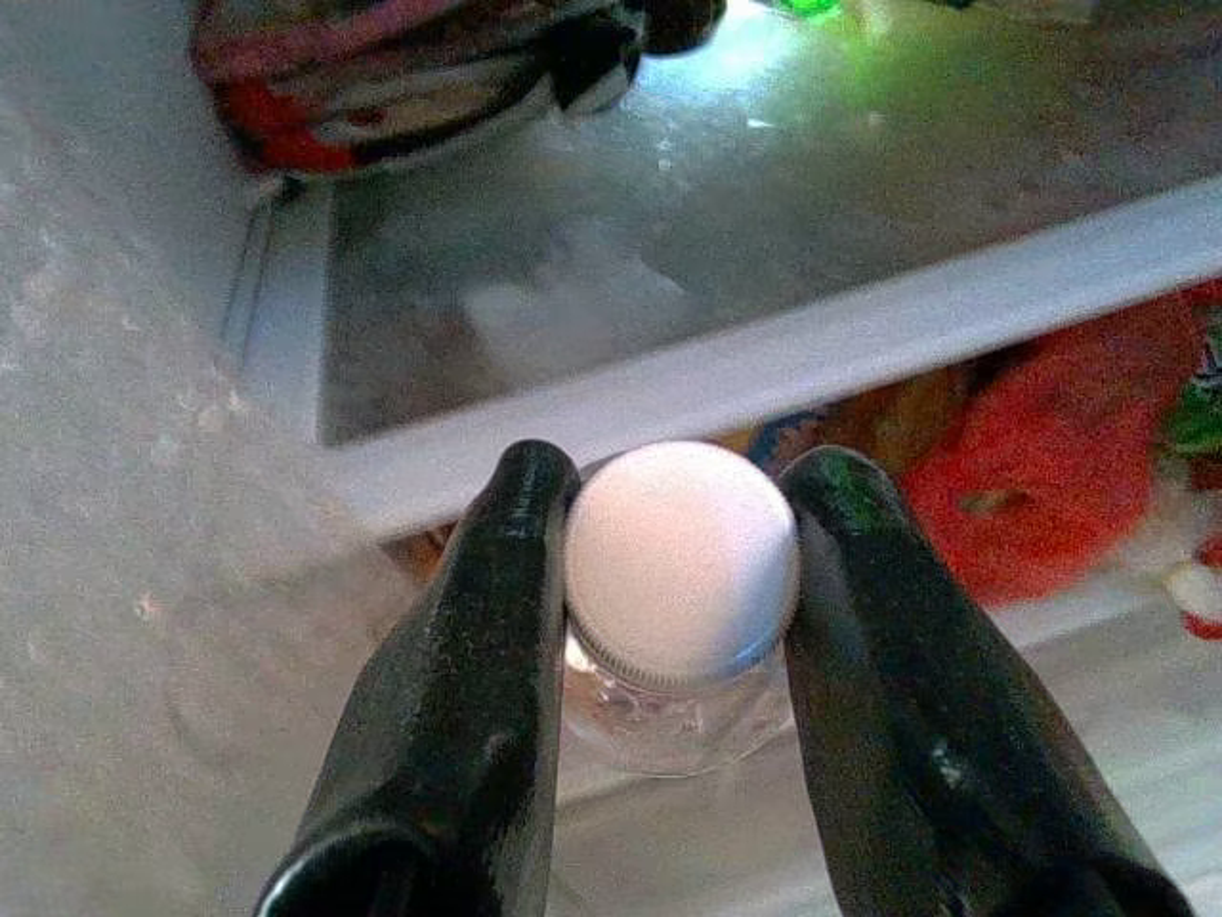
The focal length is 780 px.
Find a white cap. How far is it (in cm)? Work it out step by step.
Location: (680, 539)
Edge pixels: (681, 442), (681, 688)
Size in pixels = 688 - 442 = 246 px
Real size ≈ 2.8 cm
Distance from the camera = focal length × real size / size in pixels = 780 × 2.8 / 246 = 8.9 cm
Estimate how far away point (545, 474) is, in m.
0.092
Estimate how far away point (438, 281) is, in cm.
32.8
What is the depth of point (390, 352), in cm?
29.7
